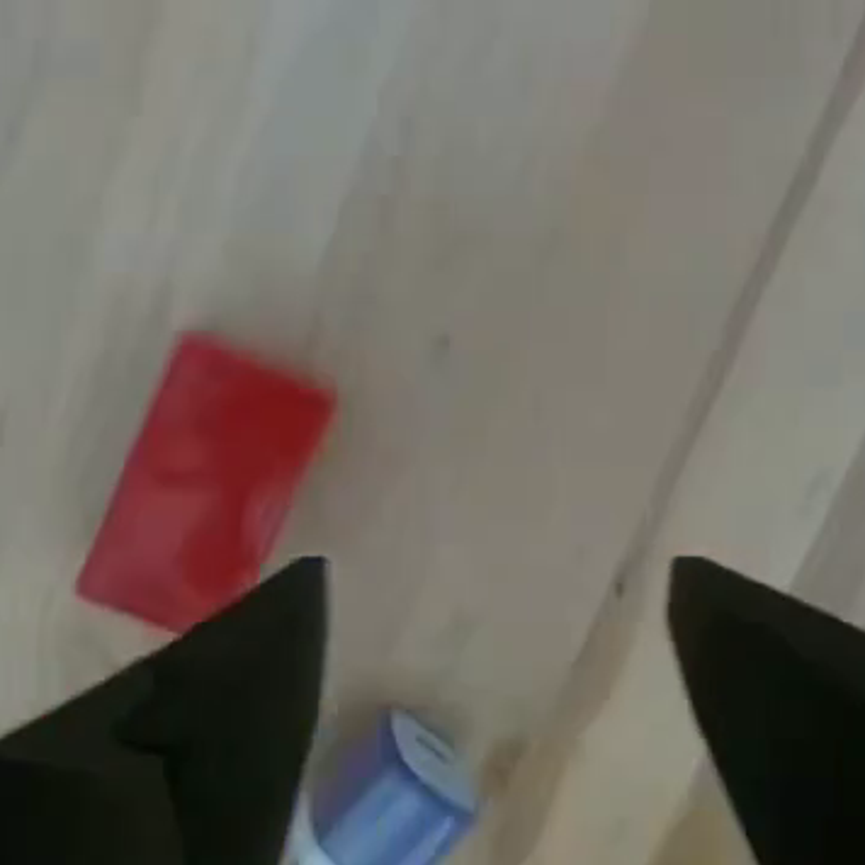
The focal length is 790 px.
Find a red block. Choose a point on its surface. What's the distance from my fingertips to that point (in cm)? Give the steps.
Where the fingertips would meet: at (494, 583), depth ≈ 11.0 cm
Red block: at (207, 477), depth ≈ 15.8 cm
Ahead = object depth - fingertip depth = 15.8 - 11.0 = 4.8 cm
Right of the fingertips ≈ -5.3 cm
Down from the fingertips ≈ -1.3 cm
Straight-line distance = √(ahead² + right² + down²) = √(4.8² + (-5.3)² + (-1.3)²) = 7.3 cm
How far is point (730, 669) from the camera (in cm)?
8.9
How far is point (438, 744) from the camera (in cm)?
19.2
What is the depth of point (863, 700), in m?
0.067
